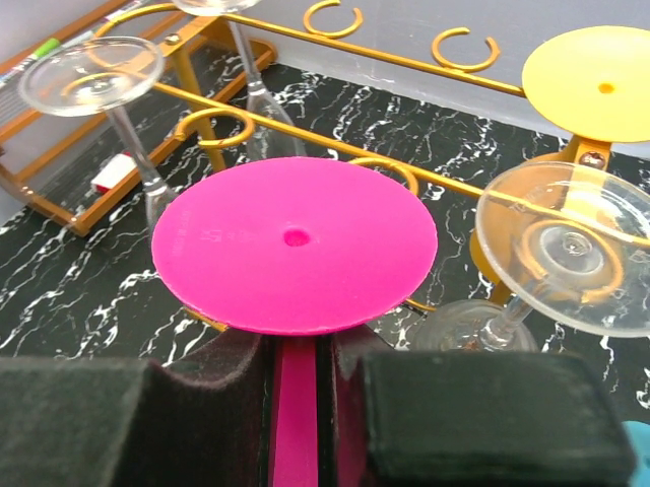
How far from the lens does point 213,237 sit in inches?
4.26

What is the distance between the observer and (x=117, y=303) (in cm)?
51.3

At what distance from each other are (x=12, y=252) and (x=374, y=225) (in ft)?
2.136

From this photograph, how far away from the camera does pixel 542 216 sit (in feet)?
0.453

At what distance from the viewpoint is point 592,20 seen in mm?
511

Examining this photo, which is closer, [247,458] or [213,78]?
[247,458]

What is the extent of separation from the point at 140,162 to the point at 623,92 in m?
0.258

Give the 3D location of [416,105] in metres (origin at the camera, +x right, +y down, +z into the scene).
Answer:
(0.156, -0.243, 0.681)

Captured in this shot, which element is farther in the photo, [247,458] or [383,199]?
[383,199]

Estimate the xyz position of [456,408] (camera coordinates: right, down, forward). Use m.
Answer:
(0.010, 0.013, 0.032)

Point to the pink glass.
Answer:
(296, 245)

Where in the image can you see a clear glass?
(569,249)

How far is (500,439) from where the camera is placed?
0.030 metres

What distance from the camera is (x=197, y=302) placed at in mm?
93

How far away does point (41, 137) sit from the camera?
0.615 m

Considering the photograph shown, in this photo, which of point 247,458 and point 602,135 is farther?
point 602,135

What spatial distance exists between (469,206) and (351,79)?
0.341m

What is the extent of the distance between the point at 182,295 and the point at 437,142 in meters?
0.603

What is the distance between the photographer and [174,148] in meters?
0.648
